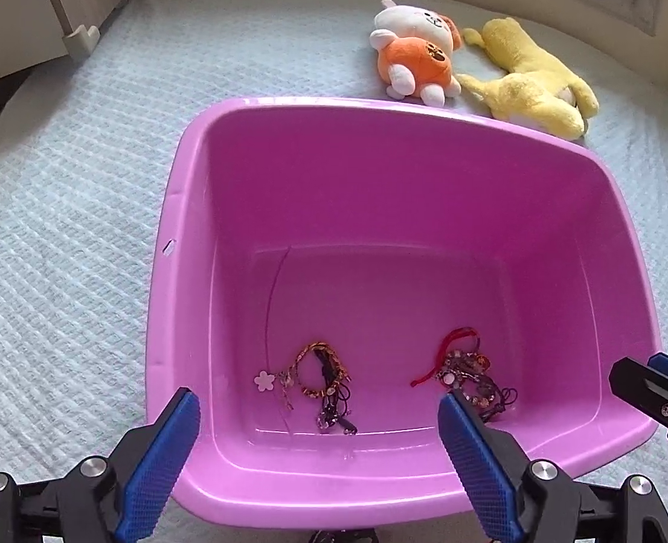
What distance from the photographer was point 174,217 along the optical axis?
19.0 cm

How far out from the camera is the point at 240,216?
31.1 centimetres

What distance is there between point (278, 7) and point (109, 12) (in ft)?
1.019

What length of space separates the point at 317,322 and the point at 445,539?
27.2cm

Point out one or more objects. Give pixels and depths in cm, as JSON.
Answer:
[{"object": "bed", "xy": [78, 230], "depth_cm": 36.5}, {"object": "purple tub", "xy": [403, 495], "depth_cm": 15.7}]

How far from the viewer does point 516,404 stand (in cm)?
36.1

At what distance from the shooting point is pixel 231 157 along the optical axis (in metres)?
0.246

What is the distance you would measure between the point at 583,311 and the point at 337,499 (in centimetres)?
28.4

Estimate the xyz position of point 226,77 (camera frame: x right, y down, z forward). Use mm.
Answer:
(-154, -287, 475)

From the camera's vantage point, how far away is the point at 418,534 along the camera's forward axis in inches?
11.82

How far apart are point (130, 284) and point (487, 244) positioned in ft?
1.318

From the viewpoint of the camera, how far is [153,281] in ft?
0.580

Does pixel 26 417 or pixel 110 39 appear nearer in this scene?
pixel 26 417

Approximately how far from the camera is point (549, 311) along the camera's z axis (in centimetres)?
34.2

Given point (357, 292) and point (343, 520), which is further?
point (357, 292)

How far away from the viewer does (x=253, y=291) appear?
369mm

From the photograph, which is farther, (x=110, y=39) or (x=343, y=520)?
(x=110, y=39)

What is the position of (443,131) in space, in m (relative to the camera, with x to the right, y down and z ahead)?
(0.082, -0.105, 0.256)
